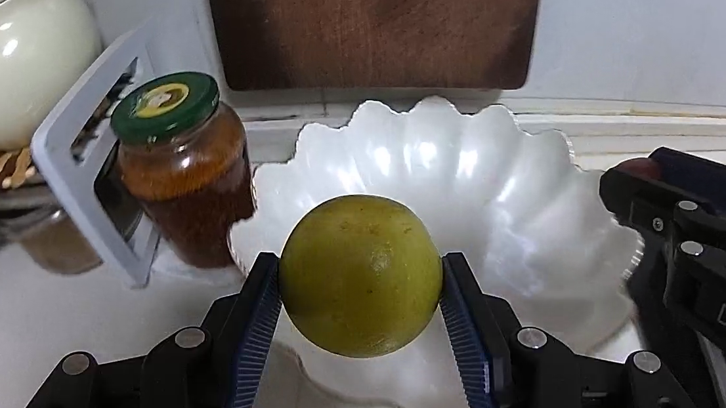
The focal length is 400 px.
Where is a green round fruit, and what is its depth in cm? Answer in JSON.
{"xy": [358, 262], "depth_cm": 9.5}
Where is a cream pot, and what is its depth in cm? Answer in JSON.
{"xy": [23, 42], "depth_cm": 21.2}
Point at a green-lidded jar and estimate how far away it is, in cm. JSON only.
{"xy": [184, 164], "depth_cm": 25.1}
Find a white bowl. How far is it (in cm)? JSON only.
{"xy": [497, 193], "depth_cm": 35.0}
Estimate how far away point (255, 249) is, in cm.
26.6
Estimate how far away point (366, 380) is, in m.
0.213
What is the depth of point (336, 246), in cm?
9.7
